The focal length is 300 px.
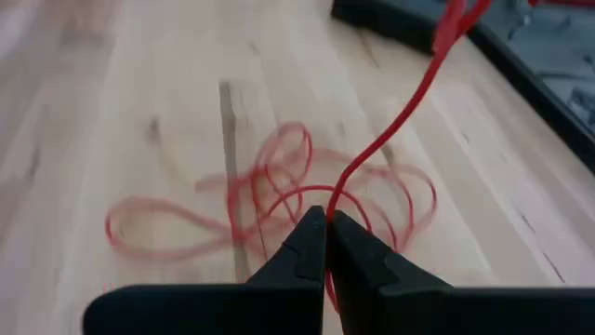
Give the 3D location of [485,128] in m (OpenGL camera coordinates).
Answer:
(0.195, 0.042, -0.312)

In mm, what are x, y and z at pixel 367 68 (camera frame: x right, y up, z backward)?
(76, 112, -334)

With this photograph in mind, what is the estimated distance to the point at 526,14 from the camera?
239.8cm

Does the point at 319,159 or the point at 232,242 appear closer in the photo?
the point at 232,242

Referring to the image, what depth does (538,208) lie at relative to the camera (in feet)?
0.840

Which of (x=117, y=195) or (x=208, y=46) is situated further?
(x=208, y=46)

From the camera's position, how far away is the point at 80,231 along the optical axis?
171 mm

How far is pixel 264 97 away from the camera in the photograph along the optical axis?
271 mm

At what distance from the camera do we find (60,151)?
0.199m

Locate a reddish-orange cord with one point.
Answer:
[405,113]

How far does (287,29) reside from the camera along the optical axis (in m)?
0.350

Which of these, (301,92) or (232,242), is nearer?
(232,242)

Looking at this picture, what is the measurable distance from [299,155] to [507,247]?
171 millimetres

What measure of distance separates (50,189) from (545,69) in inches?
115.07

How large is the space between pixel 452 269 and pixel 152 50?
1.014ft

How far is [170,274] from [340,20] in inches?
13.96

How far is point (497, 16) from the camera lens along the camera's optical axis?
2.598 m

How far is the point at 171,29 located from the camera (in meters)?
0.304
